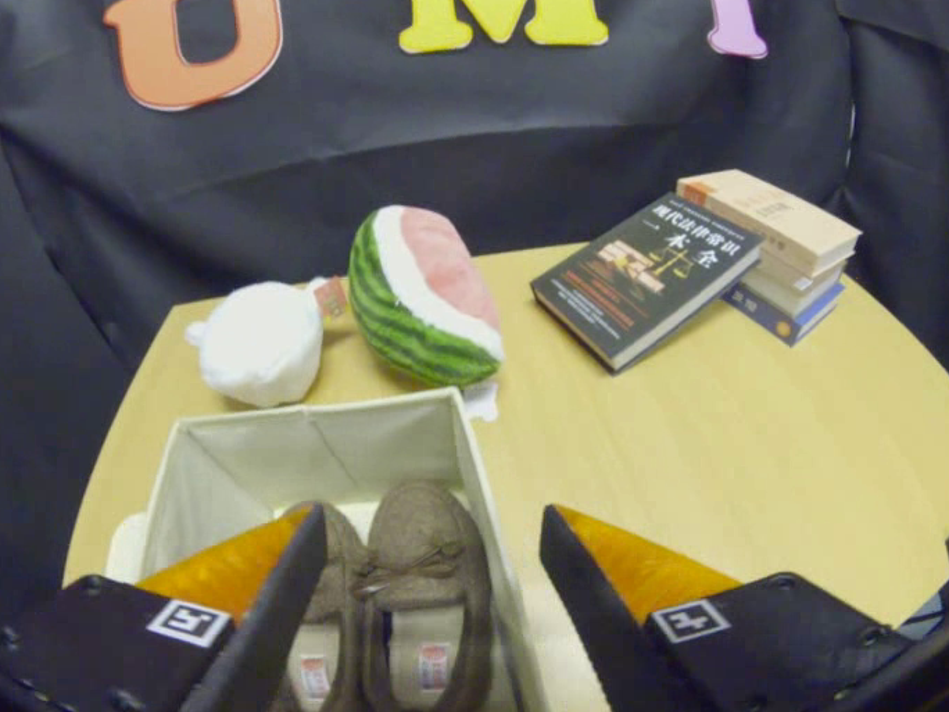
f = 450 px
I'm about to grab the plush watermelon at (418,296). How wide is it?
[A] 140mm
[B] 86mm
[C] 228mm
A
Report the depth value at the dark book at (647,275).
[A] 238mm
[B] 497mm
B
